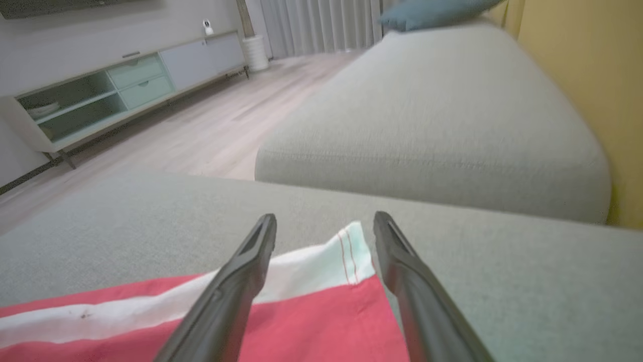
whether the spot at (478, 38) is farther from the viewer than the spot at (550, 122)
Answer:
Yes.
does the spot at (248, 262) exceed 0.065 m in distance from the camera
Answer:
Yes.
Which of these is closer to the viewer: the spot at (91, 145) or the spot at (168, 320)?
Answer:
The spot at (168, 320).
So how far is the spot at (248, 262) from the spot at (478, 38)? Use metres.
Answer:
1.070 m.
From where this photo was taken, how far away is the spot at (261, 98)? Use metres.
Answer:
2.050 m.
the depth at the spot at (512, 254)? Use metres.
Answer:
0.164 m.
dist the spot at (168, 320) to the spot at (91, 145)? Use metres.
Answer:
2.530 m.
